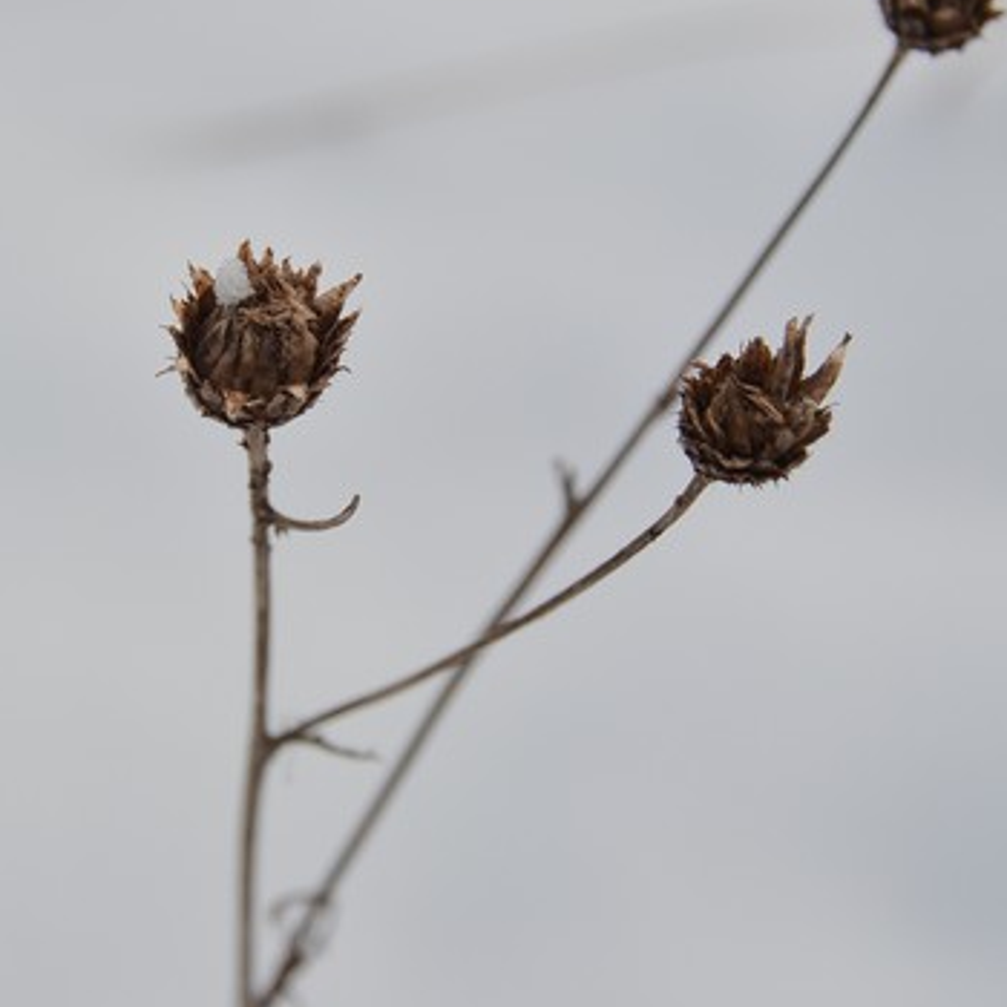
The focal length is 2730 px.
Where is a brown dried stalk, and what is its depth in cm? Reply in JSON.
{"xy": [556, 539], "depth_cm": 22.9}
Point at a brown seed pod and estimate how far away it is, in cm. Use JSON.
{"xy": [260, 338], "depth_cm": 20.9}
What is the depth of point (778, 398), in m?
0.22
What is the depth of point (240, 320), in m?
0.21
